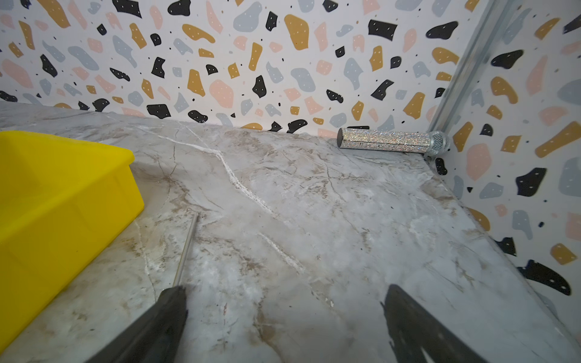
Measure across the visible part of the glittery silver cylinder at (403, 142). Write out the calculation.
True size ≈ 22.7 cm
Endpoints: (336, 140), (449, 144)
Apparent size = √((449 - 336)² + (144 - 140)²) = 113 px
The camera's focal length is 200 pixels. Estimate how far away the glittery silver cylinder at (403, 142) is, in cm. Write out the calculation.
Distance from the camera = focal length × true size / apparent size = 200 × 22.7 / 113 = 40.2 cm
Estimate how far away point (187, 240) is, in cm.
22.4
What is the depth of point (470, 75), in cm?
38.8
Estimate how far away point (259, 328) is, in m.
0.172
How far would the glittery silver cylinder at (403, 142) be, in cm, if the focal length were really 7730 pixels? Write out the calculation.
Distance from the camera = focal length × true size / apparent size = 7730 × 22.7 / 113 = 1552.8 cm
